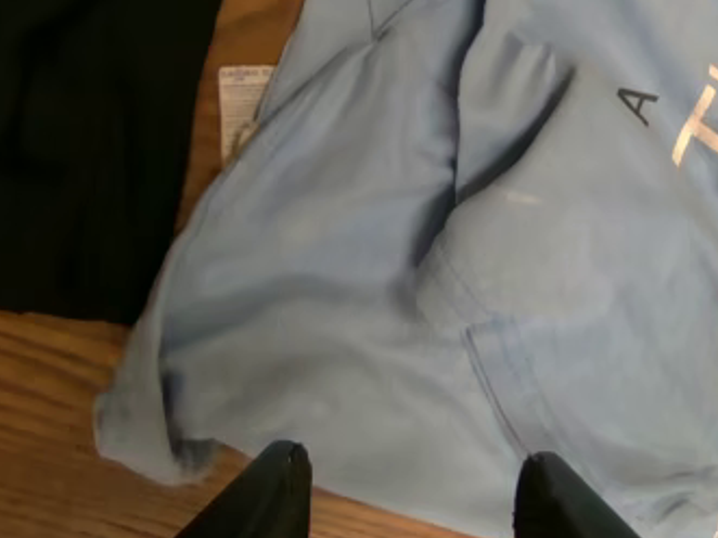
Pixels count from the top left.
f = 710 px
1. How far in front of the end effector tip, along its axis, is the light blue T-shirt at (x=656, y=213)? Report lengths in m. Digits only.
0.147
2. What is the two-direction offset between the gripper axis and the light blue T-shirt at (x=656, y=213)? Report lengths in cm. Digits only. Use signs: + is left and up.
(-8.1, -2.8)
